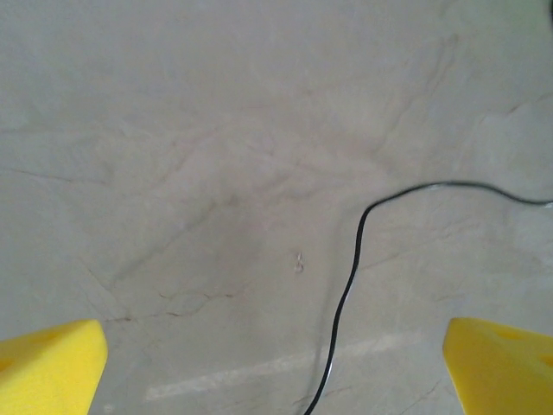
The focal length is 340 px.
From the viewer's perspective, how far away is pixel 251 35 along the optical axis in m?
0.18

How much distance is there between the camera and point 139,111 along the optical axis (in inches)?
6.60

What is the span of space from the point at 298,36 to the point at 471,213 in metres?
0.14

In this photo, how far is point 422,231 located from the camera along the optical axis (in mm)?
190

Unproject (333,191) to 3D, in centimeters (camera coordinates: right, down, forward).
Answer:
(3.3, -0.9, 18.2)

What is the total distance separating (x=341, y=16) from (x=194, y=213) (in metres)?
0.13

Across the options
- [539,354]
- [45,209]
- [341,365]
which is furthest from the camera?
[341,365]

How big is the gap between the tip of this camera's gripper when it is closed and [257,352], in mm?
90

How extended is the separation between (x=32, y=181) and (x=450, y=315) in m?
0.23

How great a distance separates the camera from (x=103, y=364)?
9.4 centimetres

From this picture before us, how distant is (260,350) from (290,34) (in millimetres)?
167

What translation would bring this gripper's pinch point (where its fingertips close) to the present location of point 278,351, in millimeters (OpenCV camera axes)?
(3, 39, 83)

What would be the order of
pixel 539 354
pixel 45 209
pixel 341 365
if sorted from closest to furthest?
1. pixel 539 354
2. pixel 45 209
3. pixel 341 365

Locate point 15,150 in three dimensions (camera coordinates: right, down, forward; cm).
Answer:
(-12.1, -2.8, 15.8)

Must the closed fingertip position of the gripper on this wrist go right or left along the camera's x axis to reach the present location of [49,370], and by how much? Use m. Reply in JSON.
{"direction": "left", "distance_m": 0.049}

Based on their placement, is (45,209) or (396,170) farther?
(396,170)

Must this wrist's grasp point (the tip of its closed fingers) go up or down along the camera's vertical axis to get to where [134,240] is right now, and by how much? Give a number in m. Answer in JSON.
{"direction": "up", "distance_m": 0.019}

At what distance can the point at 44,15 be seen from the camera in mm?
162

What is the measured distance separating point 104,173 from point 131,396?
109mm

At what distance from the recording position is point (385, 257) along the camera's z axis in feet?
0.61

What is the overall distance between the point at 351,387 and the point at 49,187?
7.24 inches

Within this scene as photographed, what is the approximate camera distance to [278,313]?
17.6 centimetres

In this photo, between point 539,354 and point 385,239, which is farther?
point 385,239

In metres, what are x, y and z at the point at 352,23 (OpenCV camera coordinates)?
(0.045, -0.102, 0.186)

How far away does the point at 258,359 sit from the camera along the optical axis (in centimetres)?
17.4

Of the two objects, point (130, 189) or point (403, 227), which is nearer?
point (130, 189)

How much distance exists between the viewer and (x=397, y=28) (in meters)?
0.19
